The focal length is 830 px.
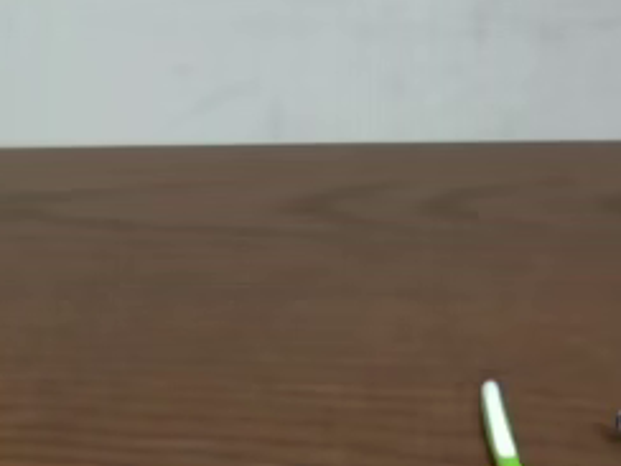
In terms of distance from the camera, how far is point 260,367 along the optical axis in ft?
1.284

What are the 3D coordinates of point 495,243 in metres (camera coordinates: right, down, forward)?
(0.109, 0.006, 0.487)

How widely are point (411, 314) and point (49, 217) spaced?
252 mm

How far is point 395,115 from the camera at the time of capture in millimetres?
609

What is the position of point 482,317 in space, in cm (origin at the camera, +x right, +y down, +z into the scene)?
(8.8, 4.3, 42.1)

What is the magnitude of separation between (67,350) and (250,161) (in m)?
0.235

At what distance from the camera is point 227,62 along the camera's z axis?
1.947ft

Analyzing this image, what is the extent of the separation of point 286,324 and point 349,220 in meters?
0.116

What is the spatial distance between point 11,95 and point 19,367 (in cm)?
28.2

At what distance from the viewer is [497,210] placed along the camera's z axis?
522mm

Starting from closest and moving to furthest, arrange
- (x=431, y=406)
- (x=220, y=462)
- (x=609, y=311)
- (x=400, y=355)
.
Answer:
(x=220, y=462) < (x=431, y=406) < (x=400, y=355) < (x=609, y=311)

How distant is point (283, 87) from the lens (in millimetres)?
601

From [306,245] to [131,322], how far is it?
117mm

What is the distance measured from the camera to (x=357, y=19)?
0.575 m

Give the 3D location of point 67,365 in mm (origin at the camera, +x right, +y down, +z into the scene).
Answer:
(-118, 64, 399)

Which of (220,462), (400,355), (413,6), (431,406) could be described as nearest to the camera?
(220,462)

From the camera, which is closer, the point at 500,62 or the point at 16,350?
the point at 16,350

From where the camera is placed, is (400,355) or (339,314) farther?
(339,314)

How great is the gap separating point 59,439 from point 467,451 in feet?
0.569

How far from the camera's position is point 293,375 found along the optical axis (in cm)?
38.5

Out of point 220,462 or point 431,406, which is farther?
point 431,406

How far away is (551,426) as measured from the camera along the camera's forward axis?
348 mm

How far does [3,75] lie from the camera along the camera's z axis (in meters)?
0.605
